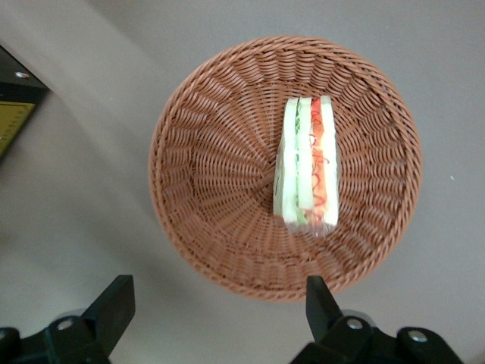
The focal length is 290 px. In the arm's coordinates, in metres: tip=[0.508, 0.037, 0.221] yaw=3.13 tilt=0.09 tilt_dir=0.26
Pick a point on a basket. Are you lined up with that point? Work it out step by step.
Basket: at (204, 167)
Where the gripper would land: (248, 196)
Offset right in the picture ≈ -0.054 m
Offset up in the picture ≈ 0.036 m
Picture right, in the arm's axes = (cos(yaw), sin(yaw)) = (cos(3.13), sin(3.13)) = (-1.000, 0.012)
Picture up, in the arm's axes = (-sin(yaw), cos(yaw)) = (-0.012, -1.000)
Move = offset right · picture right + offset up · picture up = -0.054 · (-1.000, 0.012) + 0.036 · (-0.012, -1.000) = (0.054, -0.037) m
New position = tip + move = (0.508, 0.037) + (0.054, -0.037) = (0.562, 0.000) m
Length of the move = √(0.054² + (-0.037)²) = 0.065 m
Lined up (within 0.02 m)? 0.065 ≥ 0.02, so no
